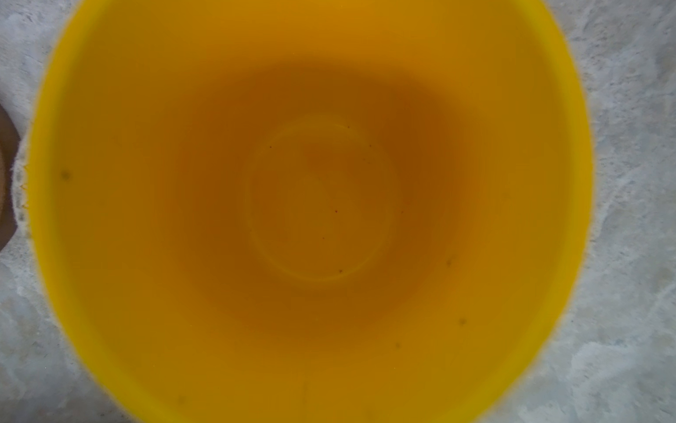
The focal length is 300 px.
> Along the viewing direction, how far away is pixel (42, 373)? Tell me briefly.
16.5 cm or so.
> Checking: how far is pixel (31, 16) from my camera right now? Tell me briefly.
The depth is 14.4 cm.
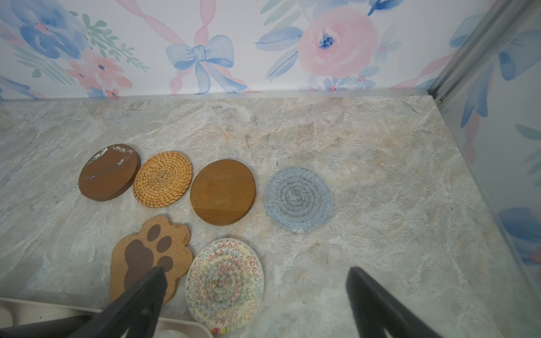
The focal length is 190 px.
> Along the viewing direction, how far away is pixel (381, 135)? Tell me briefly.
34.9 cm or so.
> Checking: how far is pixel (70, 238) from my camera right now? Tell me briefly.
The depth is 31.0 cm.
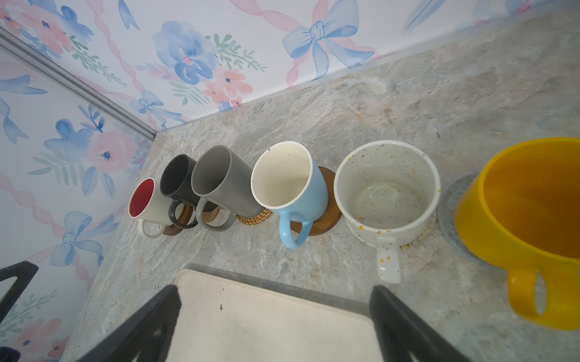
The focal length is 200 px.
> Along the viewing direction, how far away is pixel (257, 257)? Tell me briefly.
34.4 cm or so.
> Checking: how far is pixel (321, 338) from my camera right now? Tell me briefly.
The depth is 25.2 cm.
